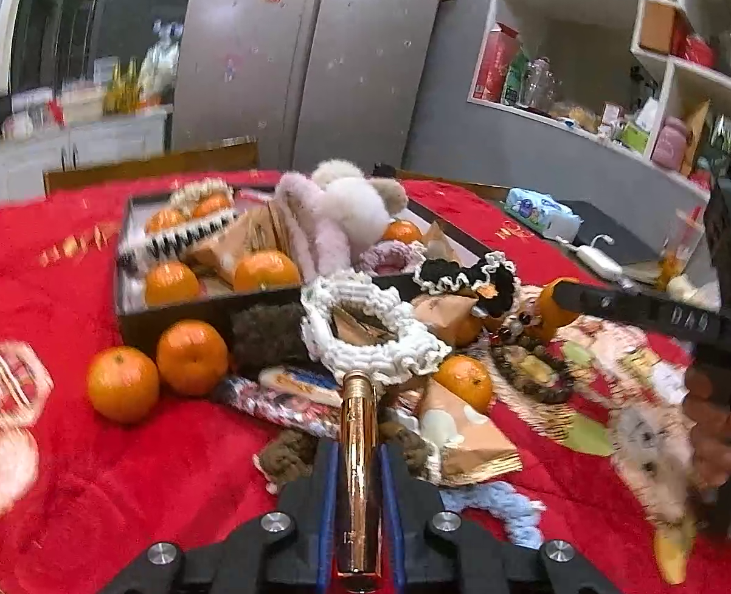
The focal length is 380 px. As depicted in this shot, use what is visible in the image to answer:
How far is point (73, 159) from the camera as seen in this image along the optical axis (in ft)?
3.853

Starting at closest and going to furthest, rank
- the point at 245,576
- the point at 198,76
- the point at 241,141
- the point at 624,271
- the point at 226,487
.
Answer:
1. the point at 245,576
2. the point at 226,487
3. the point at 624,271
4. the point at 241,141
5. the point at 198,76

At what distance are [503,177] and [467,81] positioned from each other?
1.373ft

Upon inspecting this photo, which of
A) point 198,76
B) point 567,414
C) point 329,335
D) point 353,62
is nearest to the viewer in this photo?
point 329,335

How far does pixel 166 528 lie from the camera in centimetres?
11.3

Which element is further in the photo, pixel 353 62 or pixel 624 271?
pixel 353 62

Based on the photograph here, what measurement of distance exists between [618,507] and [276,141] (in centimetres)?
135.2

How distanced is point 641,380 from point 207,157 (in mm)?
868

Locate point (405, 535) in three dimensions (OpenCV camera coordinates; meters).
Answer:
(0.010, 0.054, 0.072)

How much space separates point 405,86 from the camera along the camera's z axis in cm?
130.1

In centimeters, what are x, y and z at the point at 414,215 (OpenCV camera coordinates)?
(5.8, -9.8, 43.5)

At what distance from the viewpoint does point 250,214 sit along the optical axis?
0.259 metres

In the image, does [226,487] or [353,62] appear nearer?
[226,487]

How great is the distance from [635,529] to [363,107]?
1.434 metres

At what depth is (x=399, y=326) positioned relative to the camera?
0.585 ft

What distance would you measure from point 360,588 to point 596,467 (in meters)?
0.180

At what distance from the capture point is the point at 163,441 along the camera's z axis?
14.8cm

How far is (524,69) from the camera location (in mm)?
1021

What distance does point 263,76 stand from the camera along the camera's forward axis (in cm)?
107.6

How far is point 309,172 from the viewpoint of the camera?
134.4cm

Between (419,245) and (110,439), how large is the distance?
10.67 inches

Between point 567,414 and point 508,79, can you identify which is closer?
point 567,414

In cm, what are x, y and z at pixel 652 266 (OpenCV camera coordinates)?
(60.7, -9.1, 61.8)
